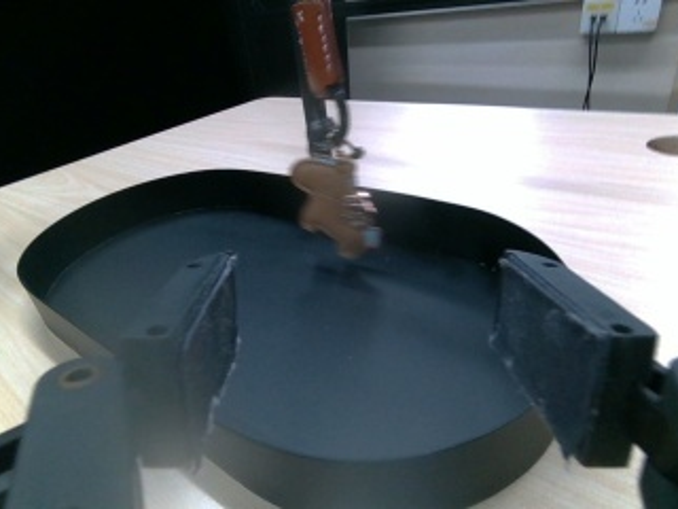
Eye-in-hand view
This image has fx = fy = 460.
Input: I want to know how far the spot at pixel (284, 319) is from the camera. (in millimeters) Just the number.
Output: 214
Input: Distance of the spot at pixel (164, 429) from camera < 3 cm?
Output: No.
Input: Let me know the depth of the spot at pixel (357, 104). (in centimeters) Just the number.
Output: 60.3
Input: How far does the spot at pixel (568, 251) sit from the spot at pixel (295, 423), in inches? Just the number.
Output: 6.6
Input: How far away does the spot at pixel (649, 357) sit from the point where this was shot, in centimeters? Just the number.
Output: 6.5
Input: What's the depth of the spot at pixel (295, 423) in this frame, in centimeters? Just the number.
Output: 16.2
